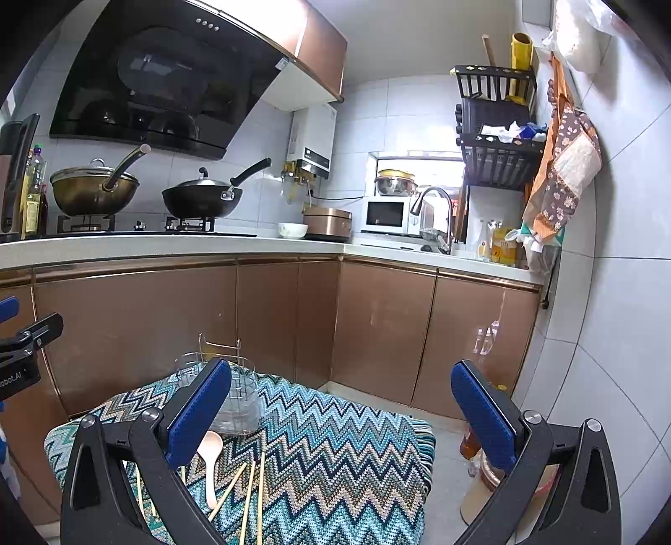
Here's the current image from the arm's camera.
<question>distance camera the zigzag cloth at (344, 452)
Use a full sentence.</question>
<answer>The picture puts the zigzag cloth at (344, 452) at a depth of 38.2 cm.</answer>
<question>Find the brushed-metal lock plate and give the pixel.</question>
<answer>I can't find the brushed-metal lock plate in this picture.</answer>
